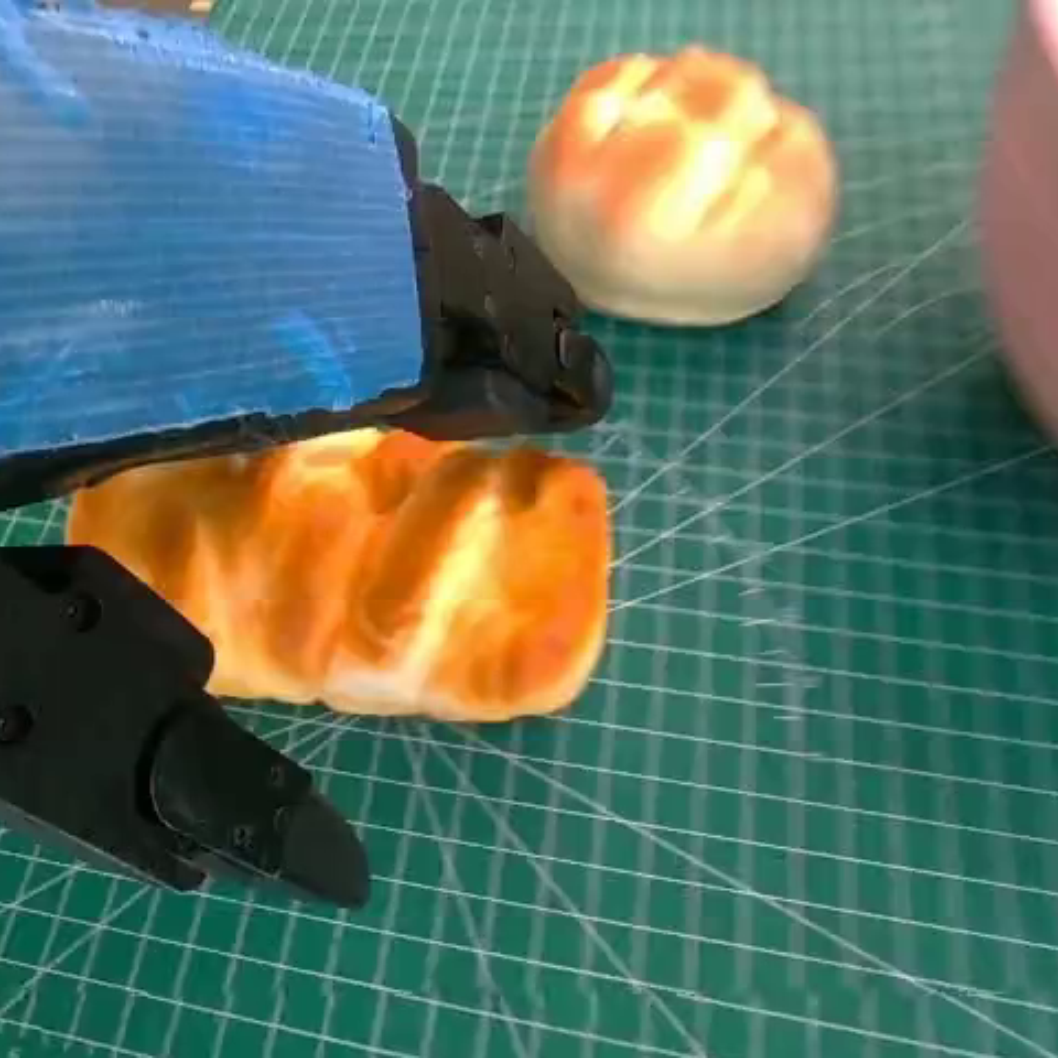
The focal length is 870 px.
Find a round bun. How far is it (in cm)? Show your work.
Location: (684, 186)
Edge pixels: (527, 186), (836, 186)
Size in the image = 836 - 527 = 309 px
True size: about 7.6 cm
Distance = focal length * true size / size in the image = 870 * 7.6 / 309 = 21.4 cm
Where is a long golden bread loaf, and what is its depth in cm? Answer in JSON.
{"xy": [366, 578], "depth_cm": 15.7}
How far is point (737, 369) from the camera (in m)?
0.223
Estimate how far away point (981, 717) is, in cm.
17.6
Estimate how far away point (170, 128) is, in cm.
6.2
